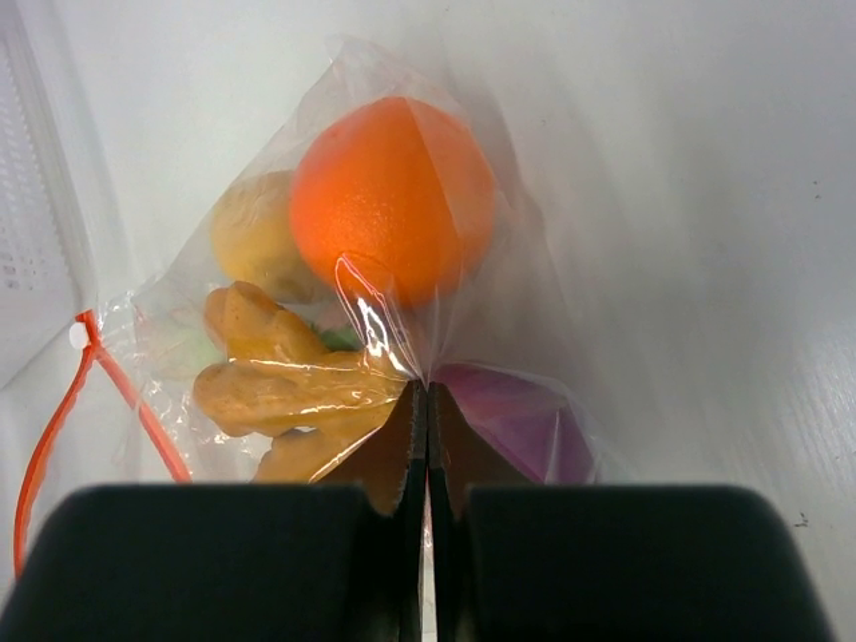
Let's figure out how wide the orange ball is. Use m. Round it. In reality, the orange ball is 0.07 m wide.
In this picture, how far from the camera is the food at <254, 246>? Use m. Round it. From where the picture was taken, the food at <254, 246> is about 0.21 m away.
